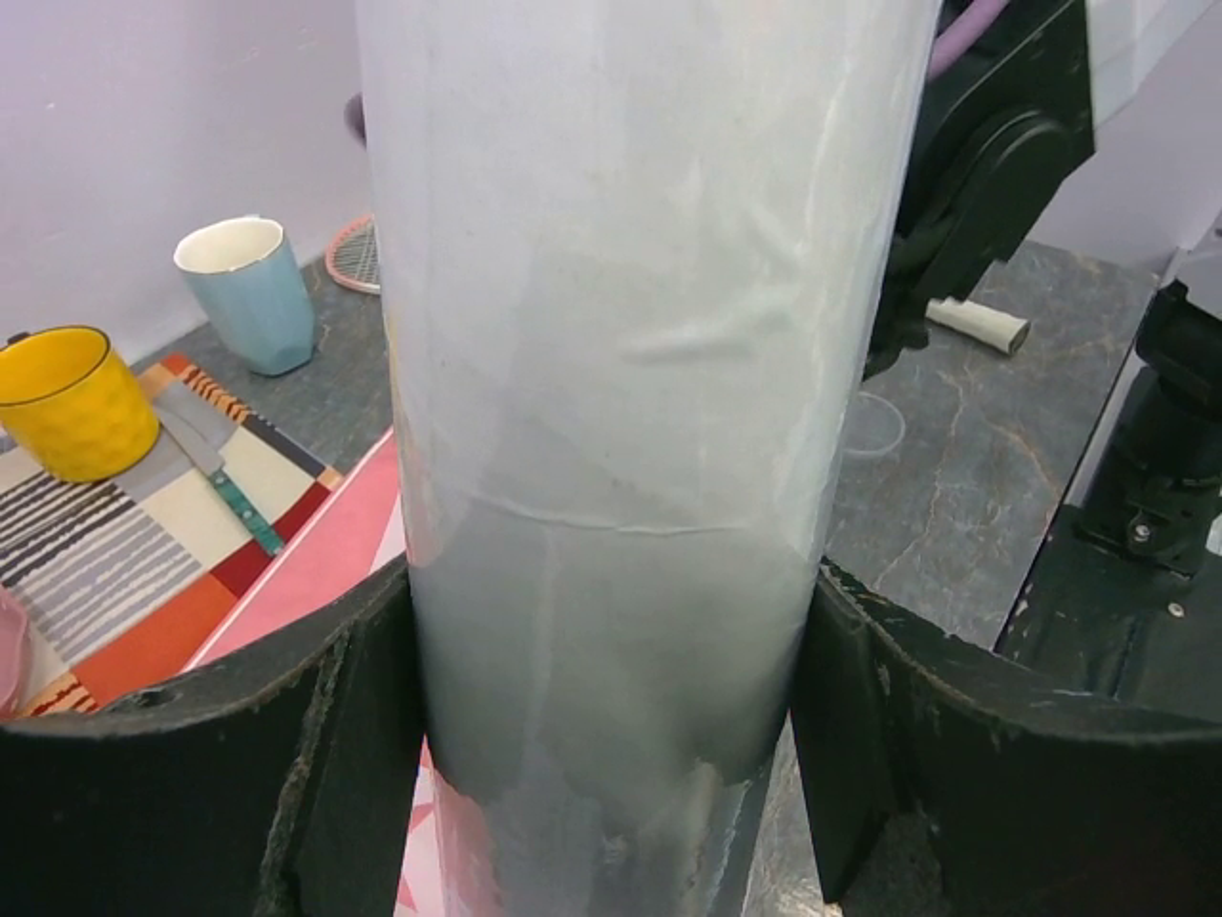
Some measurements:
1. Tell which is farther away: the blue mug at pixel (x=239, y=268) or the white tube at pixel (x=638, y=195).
blue mug
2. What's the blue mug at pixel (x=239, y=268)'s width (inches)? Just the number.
2.9
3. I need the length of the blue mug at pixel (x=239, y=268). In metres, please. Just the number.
0.125
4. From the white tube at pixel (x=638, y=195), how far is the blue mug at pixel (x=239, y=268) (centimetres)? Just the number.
57.0
